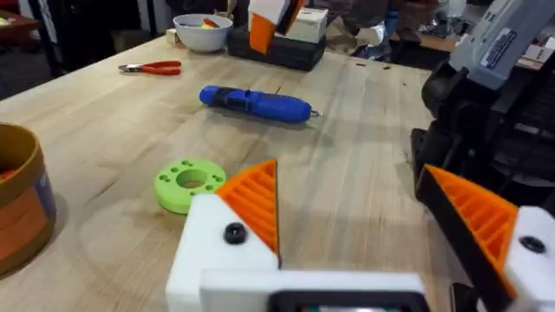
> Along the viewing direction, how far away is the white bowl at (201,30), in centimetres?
77.6
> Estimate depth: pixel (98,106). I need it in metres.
0.566
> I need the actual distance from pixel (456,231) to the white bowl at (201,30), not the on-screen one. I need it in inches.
29.6
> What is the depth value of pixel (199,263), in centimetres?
12.0
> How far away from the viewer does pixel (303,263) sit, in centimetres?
33.5
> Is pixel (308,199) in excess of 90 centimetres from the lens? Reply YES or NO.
NO.
